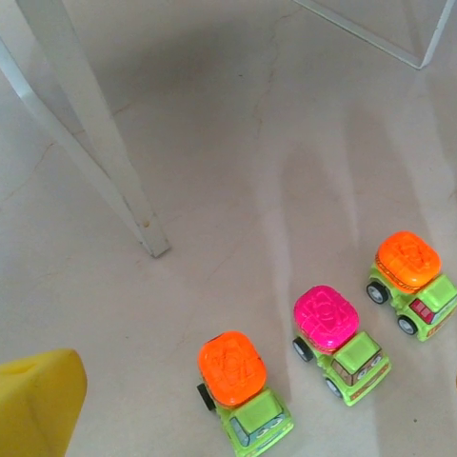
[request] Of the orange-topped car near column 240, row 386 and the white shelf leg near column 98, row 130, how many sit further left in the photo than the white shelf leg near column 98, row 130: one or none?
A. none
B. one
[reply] A
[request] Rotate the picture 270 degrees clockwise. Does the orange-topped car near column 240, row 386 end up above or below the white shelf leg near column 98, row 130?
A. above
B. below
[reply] A
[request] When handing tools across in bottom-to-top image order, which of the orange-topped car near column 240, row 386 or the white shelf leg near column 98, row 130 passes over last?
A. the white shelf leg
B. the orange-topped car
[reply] A
